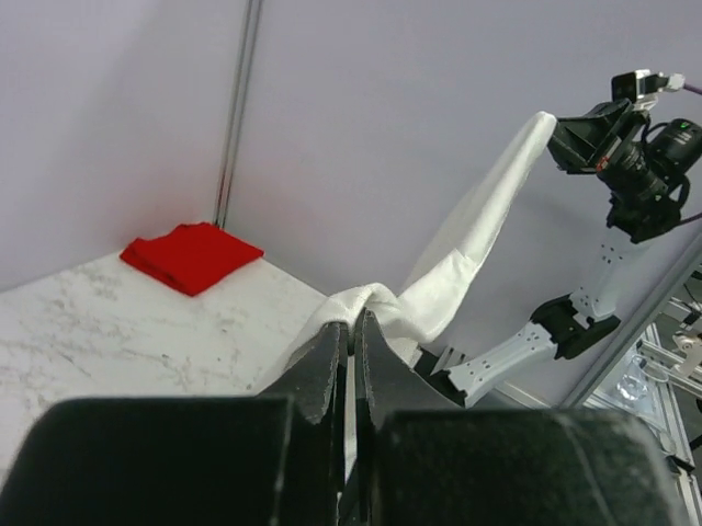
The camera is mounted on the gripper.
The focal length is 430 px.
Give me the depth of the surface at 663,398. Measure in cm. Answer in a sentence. The distance from the camera to the surface at 663,398 is 112.0 centimeters.
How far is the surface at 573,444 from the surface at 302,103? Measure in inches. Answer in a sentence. From the surface at 573,444 to the surface at 302,103 it is 41.7 inches.
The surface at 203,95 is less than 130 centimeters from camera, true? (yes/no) yes
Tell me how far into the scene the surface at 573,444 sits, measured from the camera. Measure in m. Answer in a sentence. The range from the camera to the surface at 573,444 is 0.031 meters.
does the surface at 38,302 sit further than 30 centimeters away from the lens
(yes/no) yes
